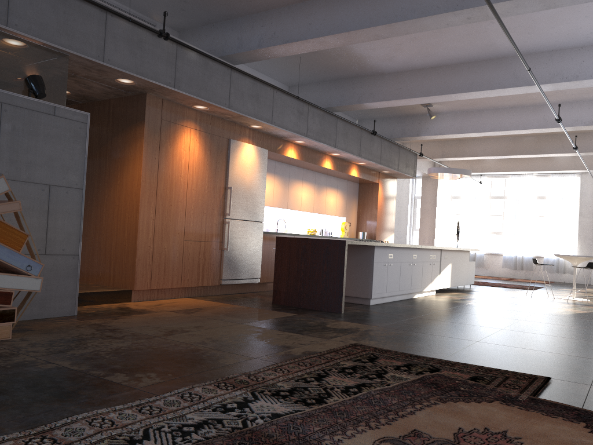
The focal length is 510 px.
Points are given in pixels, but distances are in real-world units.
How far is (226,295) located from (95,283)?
193 cm

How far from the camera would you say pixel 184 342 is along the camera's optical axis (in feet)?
14.3

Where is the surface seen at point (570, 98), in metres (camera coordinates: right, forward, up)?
(4.89, 9.95, 2.62)

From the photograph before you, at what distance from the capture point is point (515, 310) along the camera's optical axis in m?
8.26

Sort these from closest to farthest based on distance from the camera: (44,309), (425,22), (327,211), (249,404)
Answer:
(249,404), (44,309), (425,22), (327,211)

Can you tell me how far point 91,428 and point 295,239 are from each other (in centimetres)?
496

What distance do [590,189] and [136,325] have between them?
16799 millimetres

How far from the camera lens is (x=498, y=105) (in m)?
10.7

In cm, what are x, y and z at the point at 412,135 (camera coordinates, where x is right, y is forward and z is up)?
(218, 1189, 227)

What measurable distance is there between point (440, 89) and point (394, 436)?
23.6ft

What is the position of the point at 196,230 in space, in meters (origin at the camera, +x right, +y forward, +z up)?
(-1.79, 7.48, 0.04)

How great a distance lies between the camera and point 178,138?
713cm

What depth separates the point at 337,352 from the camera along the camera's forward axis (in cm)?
426

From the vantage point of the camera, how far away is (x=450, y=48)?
7.82m

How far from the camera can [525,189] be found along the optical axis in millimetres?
18573

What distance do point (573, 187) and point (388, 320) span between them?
46.3ft

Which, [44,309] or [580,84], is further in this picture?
[580,84]

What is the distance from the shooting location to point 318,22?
21.1 ft

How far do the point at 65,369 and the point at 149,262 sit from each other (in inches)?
140

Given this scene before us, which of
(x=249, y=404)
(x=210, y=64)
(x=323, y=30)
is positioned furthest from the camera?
(x=210, y=64)

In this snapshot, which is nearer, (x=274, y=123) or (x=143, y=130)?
(x=143, y=130)

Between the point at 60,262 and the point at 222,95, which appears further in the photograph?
the point at 222,95

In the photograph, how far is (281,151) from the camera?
9164 millimetres
